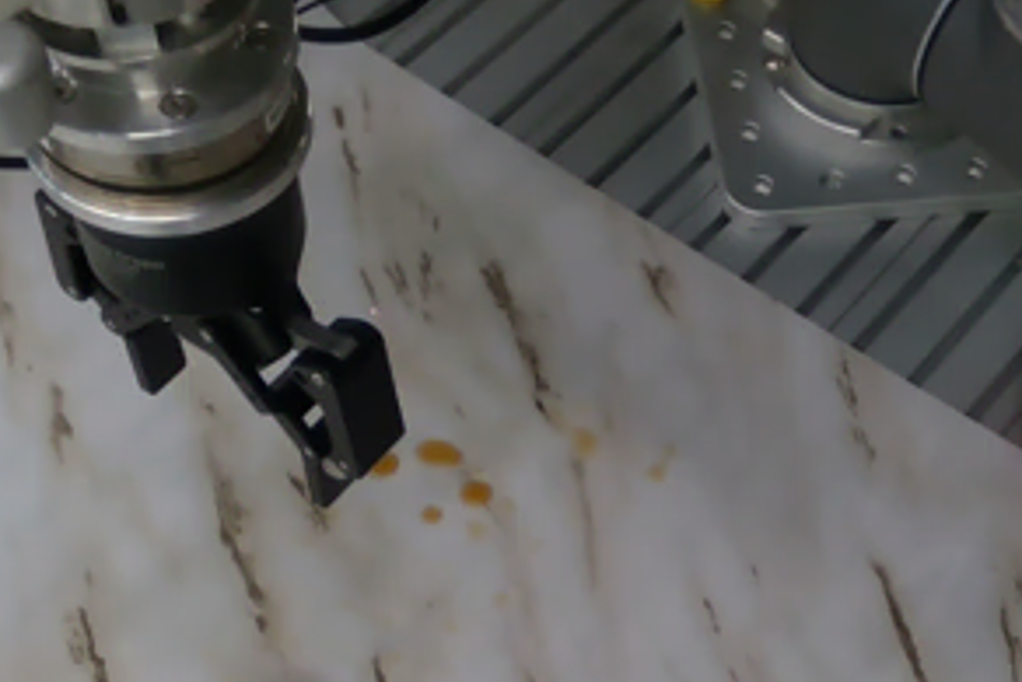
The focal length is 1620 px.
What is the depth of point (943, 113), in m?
0.937
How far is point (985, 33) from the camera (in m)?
0.884
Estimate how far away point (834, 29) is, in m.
0.963
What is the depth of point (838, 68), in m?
0.982
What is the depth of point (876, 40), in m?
0.940
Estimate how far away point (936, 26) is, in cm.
90.5
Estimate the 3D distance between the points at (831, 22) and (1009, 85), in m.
0.136
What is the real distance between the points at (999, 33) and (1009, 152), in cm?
7.1
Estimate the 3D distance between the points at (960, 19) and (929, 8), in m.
0.020
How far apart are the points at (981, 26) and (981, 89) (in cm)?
3.3
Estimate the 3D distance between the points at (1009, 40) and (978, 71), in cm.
4.2
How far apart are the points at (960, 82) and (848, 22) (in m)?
0.085
